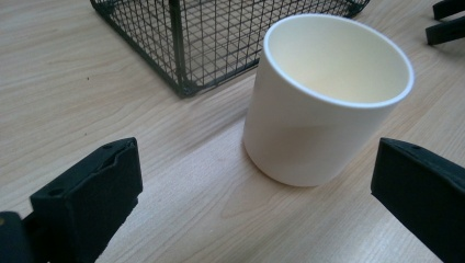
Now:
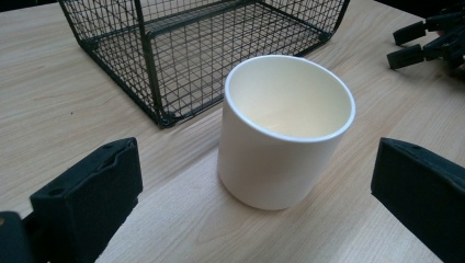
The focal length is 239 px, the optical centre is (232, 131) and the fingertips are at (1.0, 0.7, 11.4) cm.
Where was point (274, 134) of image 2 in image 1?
[323, 96]
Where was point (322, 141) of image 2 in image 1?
[377, 108]
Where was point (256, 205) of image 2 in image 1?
[284, 181]
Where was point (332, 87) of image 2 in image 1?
[386, 52]
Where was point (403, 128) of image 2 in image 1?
[441, 109]
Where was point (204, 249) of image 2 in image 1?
[230, 223]
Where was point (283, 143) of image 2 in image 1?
[332, 107]
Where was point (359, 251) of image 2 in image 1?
[394, 233]
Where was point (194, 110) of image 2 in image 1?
[217, 79]
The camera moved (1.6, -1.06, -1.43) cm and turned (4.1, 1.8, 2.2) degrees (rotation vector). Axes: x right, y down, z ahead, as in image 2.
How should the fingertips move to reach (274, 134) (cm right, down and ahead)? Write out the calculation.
In image 1: (323, 96)
Lens distortion: small
With the camera's turn undone = (323, 96) rotated by (-4.1, -1.8, -2.2) degrees = (313, 110)
Parallax in x = 313 - 274 = 39 px
Pixels from centre = 313 - 232 = 81 px
Depth = (focal length · move right - pixels from centre · move ahead) / parallax = (239 · 1.6 - 81 · (-1.43)) / 39 = (382.4 - (-115.83)) / 39 = 498.23 / 39 = 12.8 cm
Right of the camera = (x - centre x) · depth / focal length = (274 - 232) · 12.8 / 239 = 2.2 cm
Down from the camera = (y - centre y) · depth / focal length = (134 - 131) · 12.8 / 239 = 0.2 cm
From the fingertips = (right, down, depth) - fingertips = (2.2, 0.2, 12.8) - (1.0, 0.7, 11.4) = (1.2, -0.5, 1.4) cm
Between the fingers? no
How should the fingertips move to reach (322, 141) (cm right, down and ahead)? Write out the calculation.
In image 1: (377, 108)
Lens distortion: small
With the camera's turn undone = (377, 108) rotated by (-4.1, -1.8, -2.2) degrees = (366, 120)
Parallax in x = 366 - 322 = 44 px
Pixels from centre = 366 - 232 = 134 px
Depth = (focal length · move right - pixels from centre · move ahead) / parallax = (239 · 1.6 - 134 · (-1.43)) / 44 = (382.4 - (-191.62)) / 44 = 574.02 / 44 = 13.0 cm
Right of the camera = (x - centre x) · depth / focal length = (322 - 232) · 13.0 / 239 = 4.9 cm
Down from the camera = (y - centre y) · depth / focal length = (141 - 131) · 13.0 / 239 = 0.5 cm
From the fingertips = (right, down, depth) - fingertips = (4.9, 0.5, 13.0) - (1.0, 0.7, 11.4) = (3.9, -0.2, 1.6) cm
Between the fingers? no
